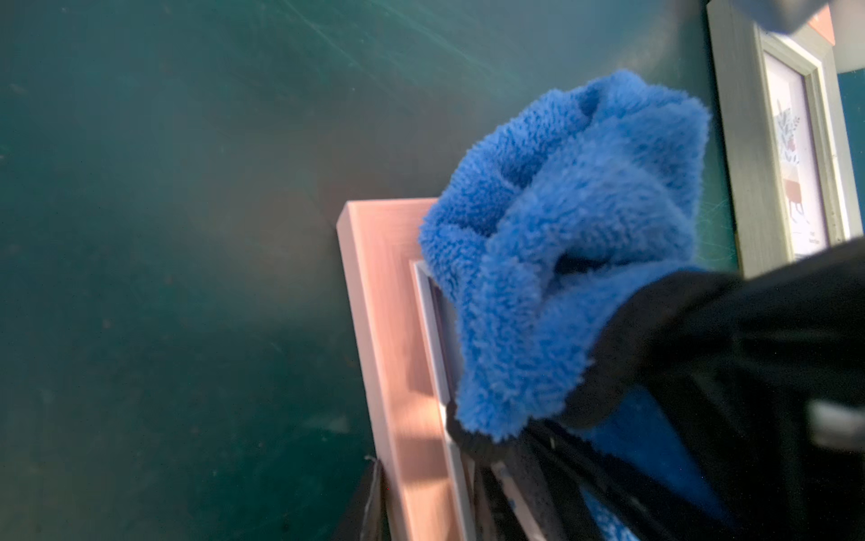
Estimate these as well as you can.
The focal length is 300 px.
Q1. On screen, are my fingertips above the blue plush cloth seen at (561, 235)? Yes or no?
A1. No.

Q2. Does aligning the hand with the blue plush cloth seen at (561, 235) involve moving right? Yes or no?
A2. Yes.

